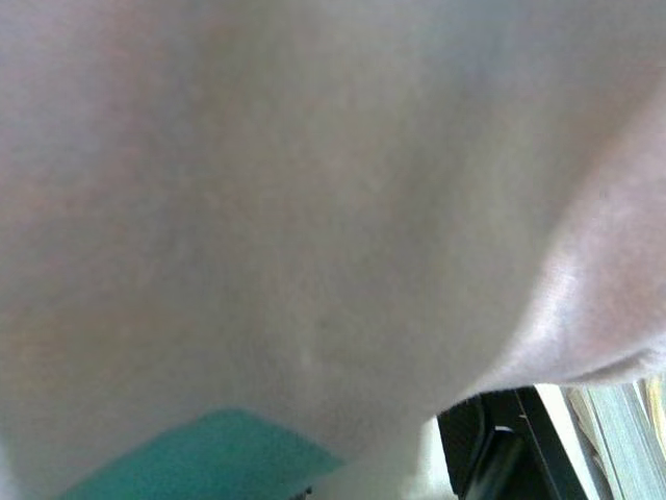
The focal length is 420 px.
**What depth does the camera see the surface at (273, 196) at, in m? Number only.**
0.068

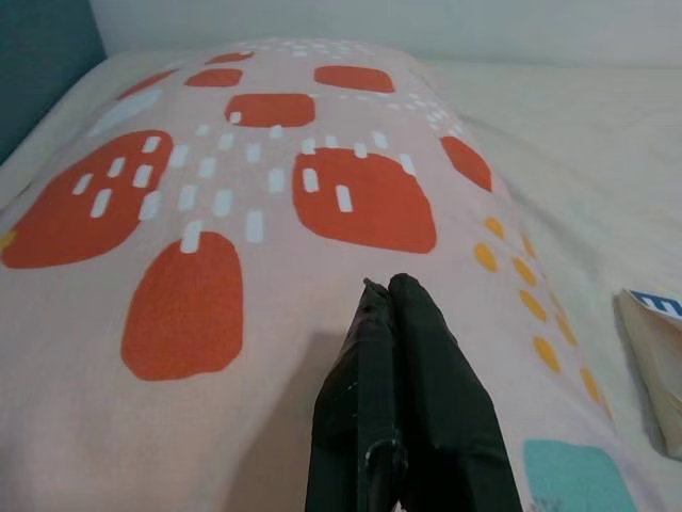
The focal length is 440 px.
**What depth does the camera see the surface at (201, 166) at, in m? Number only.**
0.190

